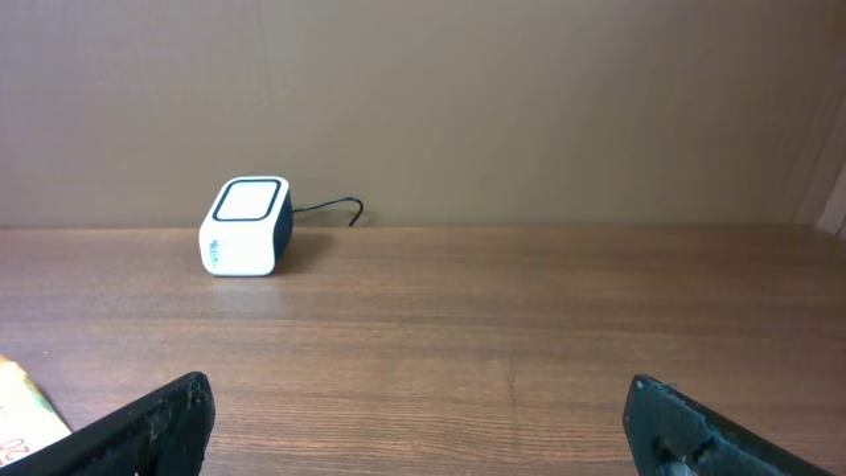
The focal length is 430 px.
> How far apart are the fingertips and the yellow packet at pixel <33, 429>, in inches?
13.9 in
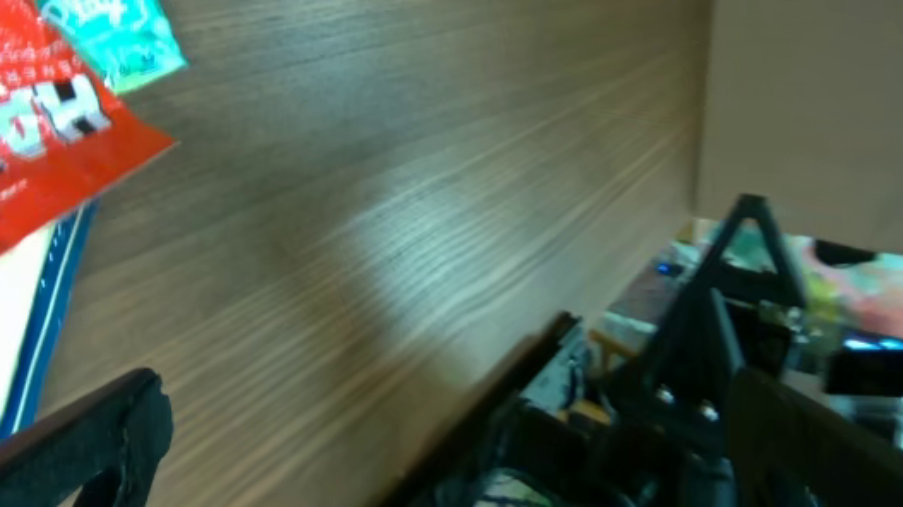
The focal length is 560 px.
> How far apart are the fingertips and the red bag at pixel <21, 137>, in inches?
6.0 in
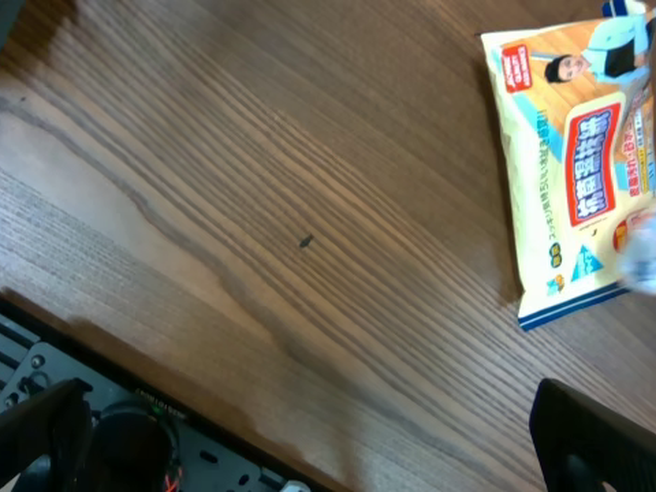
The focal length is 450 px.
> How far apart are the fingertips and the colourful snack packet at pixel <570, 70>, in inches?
11.7 in
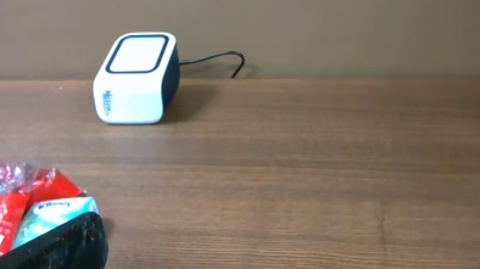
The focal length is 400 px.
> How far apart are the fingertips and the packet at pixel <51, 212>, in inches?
12.0 in
